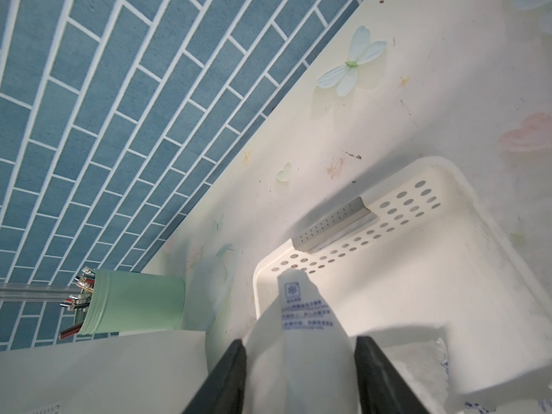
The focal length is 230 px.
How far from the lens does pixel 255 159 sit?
48.4 centimetres

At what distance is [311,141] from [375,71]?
12.8 cm

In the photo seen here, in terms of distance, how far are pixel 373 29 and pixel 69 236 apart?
80.6cm

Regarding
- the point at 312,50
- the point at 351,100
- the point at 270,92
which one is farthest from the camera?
the point at 270,92

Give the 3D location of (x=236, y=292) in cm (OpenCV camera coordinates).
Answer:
(-6.6, 13.8, 40.5)

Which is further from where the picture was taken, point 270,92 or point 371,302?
point 270,92

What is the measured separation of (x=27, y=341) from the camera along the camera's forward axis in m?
0.675

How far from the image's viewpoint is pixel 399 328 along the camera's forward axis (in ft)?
0.695

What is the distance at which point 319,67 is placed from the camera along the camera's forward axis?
0.419m

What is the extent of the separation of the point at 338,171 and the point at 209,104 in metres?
0.300

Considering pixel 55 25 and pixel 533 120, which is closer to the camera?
pixel 533 120

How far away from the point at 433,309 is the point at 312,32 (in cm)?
42.9

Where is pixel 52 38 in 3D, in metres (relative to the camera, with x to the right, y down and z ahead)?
(-0.313, -0.222, 0.367)

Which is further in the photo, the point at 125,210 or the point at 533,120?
the point at 125,210

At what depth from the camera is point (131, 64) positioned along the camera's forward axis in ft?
1.325

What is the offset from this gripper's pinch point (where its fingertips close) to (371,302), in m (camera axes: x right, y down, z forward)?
(0.094, 0.042, 0.145)

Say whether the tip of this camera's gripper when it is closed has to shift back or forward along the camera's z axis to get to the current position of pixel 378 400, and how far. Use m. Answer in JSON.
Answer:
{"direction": "back", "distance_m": 0.027}

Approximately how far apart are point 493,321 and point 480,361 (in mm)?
32

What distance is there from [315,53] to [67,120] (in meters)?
0.459

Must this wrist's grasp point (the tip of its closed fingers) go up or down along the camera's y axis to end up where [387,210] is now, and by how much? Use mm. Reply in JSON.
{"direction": "up", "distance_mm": 51}

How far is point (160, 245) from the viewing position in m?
0.766

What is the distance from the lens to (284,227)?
1.204ft

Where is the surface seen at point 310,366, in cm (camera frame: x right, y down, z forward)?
(1.1, 4.6, 7.0)

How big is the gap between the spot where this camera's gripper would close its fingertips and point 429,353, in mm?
173

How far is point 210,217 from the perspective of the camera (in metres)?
0.547

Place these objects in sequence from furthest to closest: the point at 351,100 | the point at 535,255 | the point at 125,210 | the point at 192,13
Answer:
the point at 125,210 → the point at 192,13 → the point at 351,100 → the point at 535,255

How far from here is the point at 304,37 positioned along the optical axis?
40.8cm
